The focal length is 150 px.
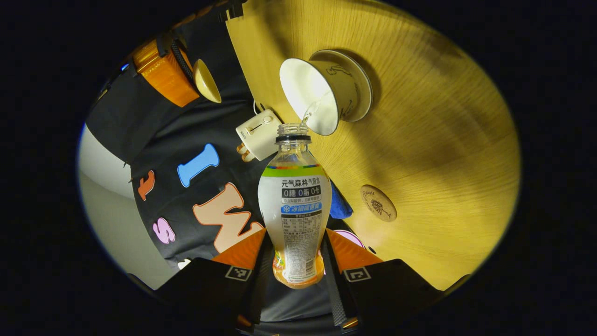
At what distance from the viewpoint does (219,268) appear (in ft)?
0.196

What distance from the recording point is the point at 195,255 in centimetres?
54.6

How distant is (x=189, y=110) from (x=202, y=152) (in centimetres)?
29.3

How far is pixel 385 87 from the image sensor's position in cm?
10.2

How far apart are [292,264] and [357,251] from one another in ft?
0.187

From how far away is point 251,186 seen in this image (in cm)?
66.4

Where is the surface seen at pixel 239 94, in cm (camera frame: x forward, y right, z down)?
(62.5, -30.5, -44.8)

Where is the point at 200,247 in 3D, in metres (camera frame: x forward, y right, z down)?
(0.562, -0.522, 0.456)

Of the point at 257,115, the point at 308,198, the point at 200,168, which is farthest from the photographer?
the point at 200,168

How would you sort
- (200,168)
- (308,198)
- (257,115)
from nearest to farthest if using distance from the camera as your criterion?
1. (308,198)
2. (257,115)
3. (200,168)

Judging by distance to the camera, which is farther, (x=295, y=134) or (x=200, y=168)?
(x=200, y=168)

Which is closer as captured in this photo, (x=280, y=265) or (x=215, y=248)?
(x=280, y=265)

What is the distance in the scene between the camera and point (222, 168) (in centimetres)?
68.7

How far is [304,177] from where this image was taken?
94 millimetres

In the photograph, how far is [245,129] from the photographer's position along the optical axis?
46.0 centimetres

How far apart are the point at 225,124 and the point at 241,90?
0.221 metres

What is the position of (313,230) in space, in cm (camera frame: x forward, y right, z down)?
(9.8, 1.0, 4.7)

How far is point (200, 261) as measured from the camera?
0.062 m

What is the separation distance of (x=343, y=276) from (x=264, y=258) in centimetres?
5.7

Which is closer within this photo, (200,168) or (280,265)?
(280,265)

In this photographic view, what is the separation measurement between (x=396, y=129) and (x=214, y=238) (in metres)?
0.814

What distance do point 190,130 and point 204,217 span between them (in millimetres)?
537

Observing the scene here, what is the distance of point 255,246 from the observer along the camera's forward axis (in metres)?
0.097
